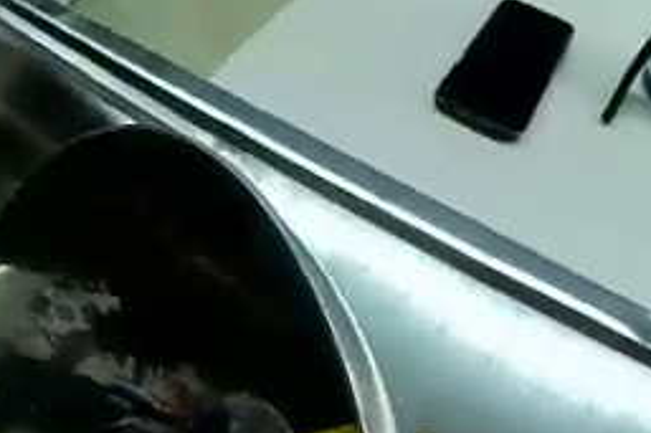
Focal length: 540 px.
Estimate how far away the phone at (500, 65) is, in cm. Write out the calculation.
Actual size ≈ 7.3 cm
Edge pixels: (468, 49), (545, 88)
Apparent size = sqrt((545 - 468)^2 + (88 - 49)^2) = 86 px
Distance from the camera = focal length * actual size / apparent size = 540 * 7.3 / 86 = 45.8 cm
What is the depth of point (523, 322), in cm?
27.8
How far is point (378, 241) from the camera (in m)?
0.300
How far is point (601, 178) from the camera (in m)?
0.393
